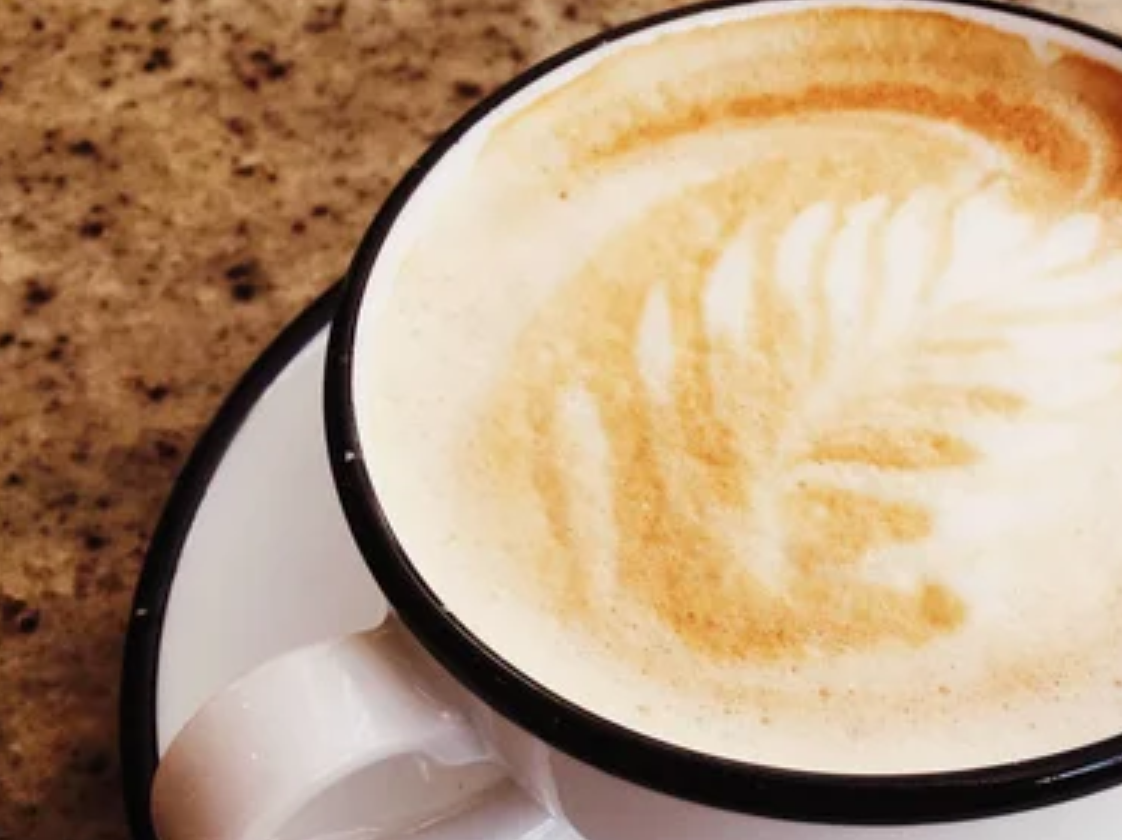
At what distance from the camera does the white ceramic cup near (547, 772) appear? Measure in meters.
approx. 0.238 m
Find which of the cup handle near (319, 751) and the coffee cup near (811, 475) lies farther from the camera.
the coffee cup
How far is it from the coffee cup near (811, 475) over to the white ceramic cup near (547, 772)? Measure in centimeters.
approx. 4.8 cm
